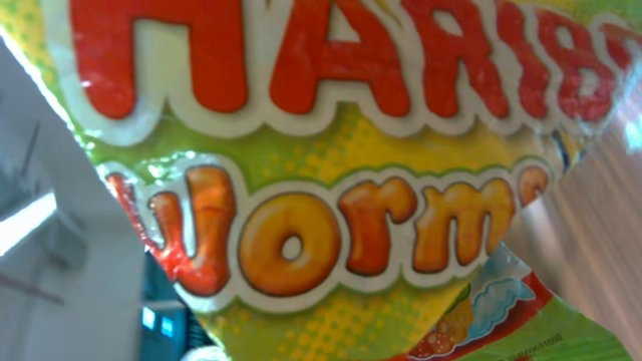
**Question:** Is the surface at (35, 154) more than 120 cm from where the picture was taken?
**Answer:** Yes.

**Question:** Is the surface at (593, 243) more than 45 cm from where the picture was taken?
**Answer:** No.

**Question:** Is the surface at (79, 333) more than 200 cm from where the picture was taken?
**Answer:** Yes.

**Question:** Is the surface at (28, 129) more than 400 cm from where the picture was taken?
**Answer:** No.

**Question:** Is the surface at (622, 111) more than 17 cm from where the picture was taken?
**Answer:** Yes.

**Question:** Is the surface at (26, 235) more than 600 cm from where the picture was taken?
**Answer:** No.

